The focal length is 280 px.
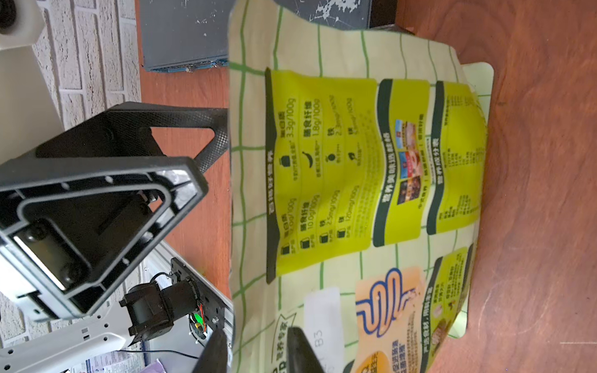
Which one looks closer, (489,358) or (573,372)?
(573,372)

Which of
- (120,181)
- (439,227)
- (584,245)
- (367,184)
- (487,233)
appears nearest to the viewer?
(120,181)

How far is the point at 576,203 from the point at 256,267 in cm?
22.1

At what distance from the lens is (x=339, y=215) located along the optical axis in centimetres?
12.3

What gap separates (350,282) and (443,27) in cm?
20.5

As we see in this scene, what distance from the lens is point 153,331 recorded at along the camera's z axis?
0.480 m

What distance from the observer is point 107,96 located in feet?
2.067

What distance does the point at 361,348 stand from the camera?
0.141m

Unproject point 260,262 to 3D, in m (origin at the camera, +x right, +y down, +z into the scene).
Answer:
(-0.014, 0.025, 0.097)

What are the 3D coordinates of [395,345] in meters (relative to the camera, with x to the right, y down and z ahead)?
(0.050, 0.079, 0.159)

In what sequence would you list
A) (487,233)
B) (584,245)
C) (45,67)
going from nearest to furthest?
1. (584,245)
2. (487,233)
3. (45,67)

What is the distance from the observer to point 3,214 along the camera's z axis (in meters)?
0.095

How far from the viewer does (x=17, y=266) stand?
0.102 meters

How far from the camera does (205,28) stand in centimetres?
35.8

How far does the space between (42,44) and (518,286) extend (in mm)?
825

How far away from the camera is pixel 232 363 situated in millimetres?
90

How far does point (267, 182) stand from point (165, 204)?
43mm

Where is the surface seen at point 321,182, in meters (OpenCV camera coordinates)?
(0.008, -0.001, 0.114)

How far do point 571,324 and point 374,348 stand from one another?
161mm

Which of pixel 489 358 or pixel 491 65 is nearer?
pixel 491 65

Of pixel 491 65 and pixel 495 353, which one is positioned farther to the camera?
pixel 495 353

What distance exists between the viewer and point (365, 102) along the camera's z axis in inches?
5.07
